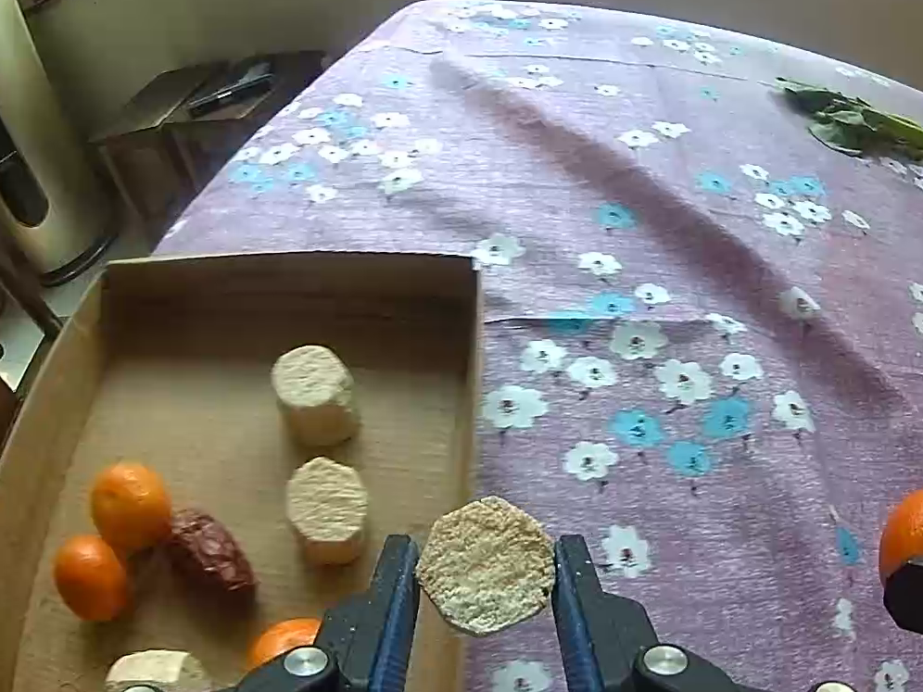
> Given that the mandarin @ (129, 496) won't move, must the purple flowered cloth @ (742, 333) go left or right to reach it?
left
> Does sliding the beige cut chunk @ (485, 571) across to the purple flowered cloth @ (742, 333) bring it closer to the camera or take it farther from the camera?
farther
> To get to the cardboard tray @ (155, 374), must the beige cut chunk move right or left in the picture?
left
